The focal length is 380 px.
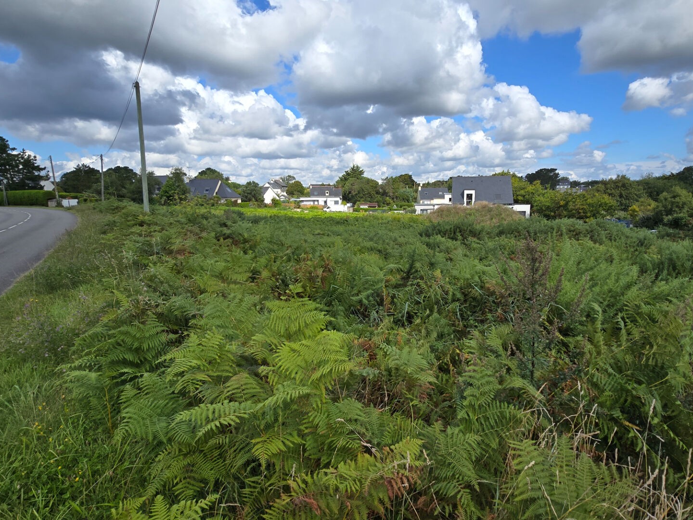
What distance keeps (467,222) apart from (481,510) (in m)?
11.9

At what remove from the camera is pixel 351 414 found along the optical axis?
6.75ft

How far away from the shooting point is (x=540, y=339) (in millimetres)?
2619

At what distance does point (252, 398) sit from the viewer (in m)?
2.28

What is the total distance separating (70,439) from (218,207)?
32628 mm

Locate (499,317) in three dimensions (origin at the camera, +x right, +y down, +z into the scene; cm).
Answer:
(160, 60, 378)

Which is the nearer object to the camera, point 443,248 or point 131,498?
point 131,498

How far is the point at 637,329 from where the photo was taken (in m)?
2.77

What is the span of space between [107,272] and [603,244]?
9.92m

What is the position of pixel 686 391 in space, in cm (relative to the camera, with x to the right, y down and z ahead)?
(198, 76, 201)

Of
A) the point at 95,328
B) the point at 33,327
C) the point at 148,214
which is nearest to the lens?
the point at 95,328

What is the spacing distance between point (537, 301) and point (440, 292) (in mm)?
1524

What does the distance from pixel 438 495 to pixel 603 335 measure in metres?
1.98

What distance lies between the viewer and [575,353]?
273 centimetres

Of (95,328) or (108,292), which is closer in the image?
(95,328)

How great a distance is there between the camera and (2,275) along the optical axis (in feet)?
35.0

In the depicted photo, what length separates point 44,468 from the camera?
8.02ft

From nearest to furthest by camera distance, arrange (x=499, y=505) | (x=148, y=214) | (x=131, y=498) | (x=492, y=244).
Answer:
(x=499, y=505) < (x=131, y=498) < (x=492, y=244) < (x=148, y=214)

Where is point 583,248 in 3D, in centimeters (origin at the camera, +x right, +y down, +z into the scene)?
(401, -19, 599)

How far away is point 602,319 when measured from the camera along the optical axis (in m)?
3.16

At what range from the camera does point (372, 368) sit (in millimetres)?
2788

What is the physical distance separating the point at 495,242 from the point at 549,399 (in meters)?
5.75

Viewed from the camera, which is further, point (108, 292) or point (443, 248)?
point (443, 248)
